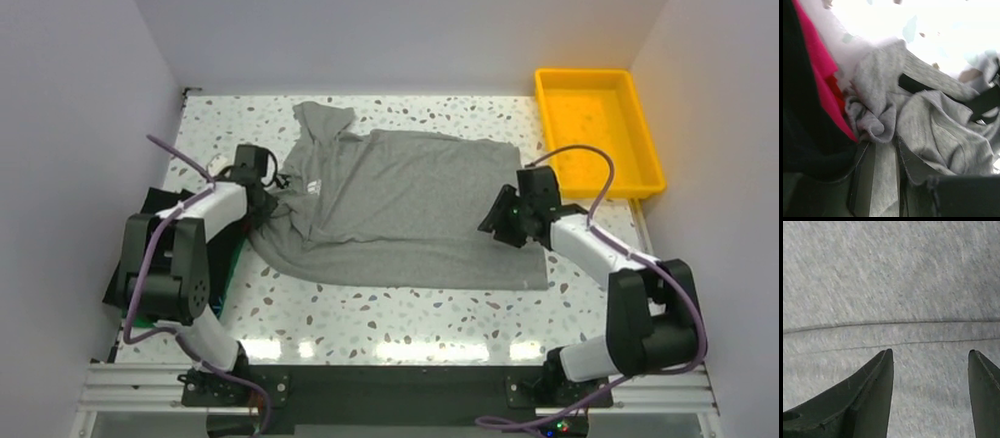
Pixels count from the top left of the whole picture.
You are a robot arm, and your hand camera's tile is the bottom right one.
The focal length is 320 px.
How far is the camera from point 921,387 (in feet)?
0.711

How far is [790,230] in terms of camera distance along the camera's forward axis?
0.220 meters

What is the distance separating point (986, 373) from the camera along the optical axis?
10.8cm

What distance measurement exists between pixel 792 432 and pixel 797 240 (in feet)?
0.639

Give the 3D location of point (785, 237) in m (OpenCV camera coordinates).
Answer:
(-0.071, -0.063, 0.225)

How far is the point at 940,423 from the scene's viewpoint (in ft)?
0.720

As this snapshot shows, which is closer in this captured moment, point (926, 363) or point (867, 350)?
point (926, 363)

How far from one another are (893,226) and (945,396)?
11.2 centimetres

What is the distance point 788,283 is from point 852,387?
0.165 m

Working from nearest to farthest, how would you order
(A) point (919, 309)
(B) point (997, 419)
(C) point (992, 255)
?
(B) point (997, 419) → (C) point (992, 255) → (A) point (919, 309)

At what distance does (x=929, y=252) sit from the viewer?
0.173 meters

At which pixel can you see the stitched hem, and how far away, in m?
(926, 327), 0.193 m

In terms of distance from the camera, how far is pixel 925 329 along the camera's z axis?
194 millimetres

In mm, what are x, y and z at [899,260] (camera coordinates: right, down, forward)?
(5, -40, 185)

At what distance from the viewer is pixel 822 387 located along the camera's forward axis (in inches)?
10.72

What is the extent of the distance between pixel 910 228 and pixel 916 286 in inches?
1.29

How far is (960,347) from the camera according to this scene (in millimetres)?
187

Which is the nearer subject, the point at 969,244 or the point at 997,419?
the point at 997,419
